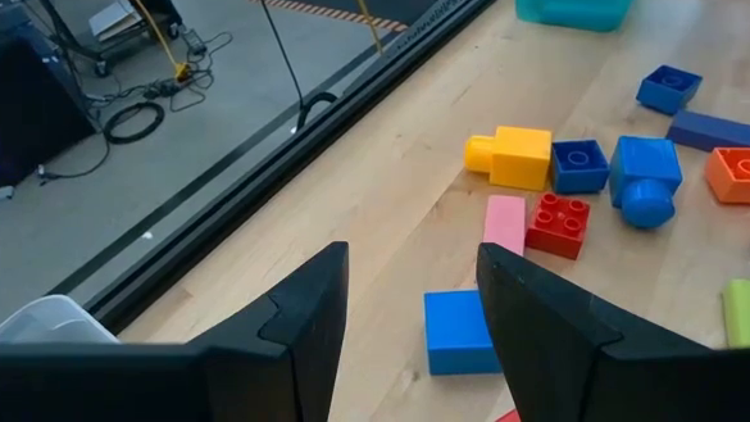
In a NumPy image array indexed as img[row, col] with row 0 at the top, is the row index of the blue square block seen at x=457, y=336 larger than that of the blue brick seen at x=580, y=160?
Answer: yes
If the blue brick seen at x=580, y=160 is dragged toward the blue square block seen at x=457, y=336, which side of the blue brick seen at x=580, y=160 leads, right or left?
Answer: left
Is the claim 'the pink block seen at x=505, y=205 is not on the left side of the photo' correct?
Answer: yes
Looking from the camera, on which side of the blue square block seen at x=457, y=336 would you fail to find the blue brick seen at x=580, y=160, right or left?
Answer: left
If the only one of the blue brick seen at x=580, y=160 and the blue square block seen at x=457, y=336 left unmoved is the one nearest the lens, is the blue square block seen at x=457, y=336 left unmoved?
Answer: yes
